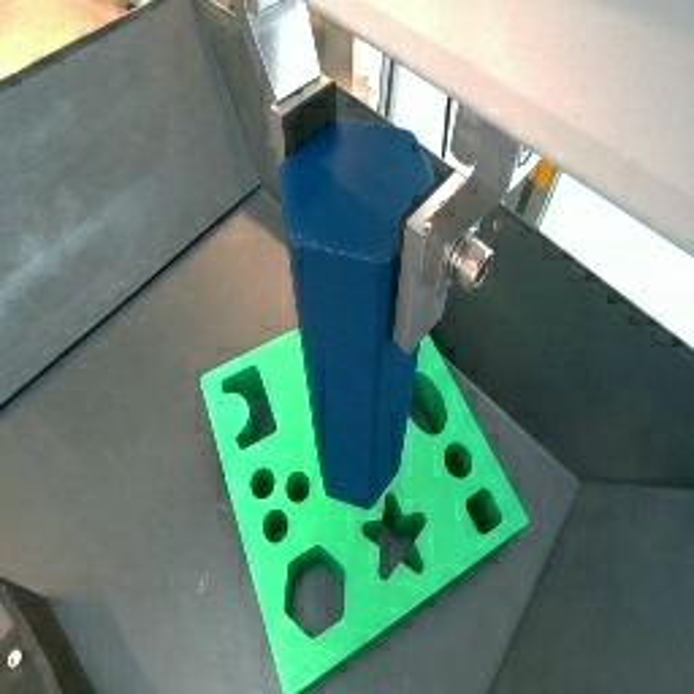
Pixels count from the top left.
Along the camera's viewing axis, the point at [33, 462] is 43.0 cm out.
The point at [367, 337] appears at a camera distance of 13.6 cm.
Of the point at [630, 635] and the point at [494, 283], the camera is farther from the point at [494, 283].
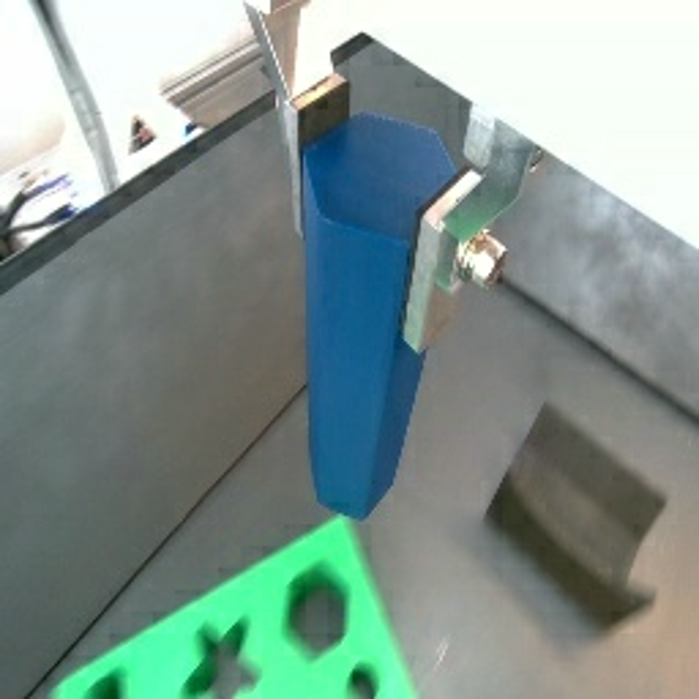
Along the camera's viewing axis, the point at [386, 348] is 14.2 cm out.
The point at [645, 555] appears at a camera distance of 39.5 cm.
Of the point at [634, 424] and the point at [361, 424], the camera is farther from the point at [634, 424].
